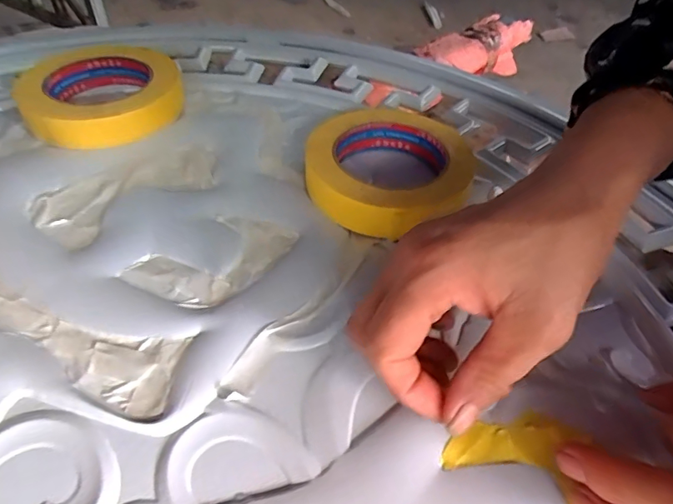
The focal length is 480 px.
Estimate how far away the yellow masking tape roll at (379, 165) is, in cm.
33.9
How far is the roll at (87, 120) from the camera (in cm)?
38.9
